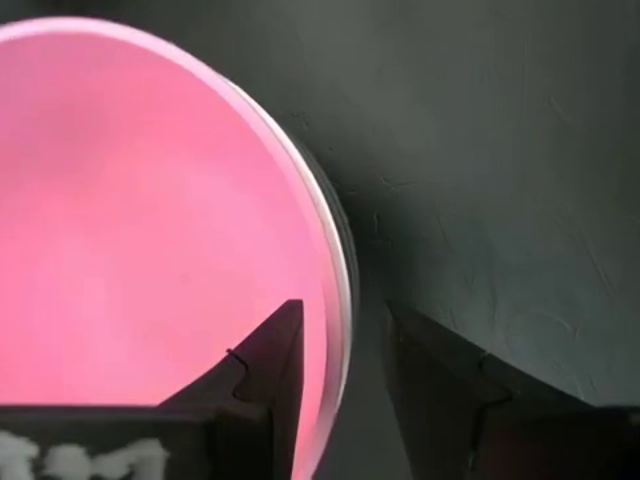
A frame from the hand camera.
The distance from the camera to the point at x=32, y=335 comes out to 6.4in.
The point at x=128, y=159 lies at roughly 6.4in from the camera.
The estimated distance from the point at x=508, y=99 to the point at x=32, y=335 is 9.1in.
From the viewpoint of this photo, the point at x=508, y=99 is 8.1in away.
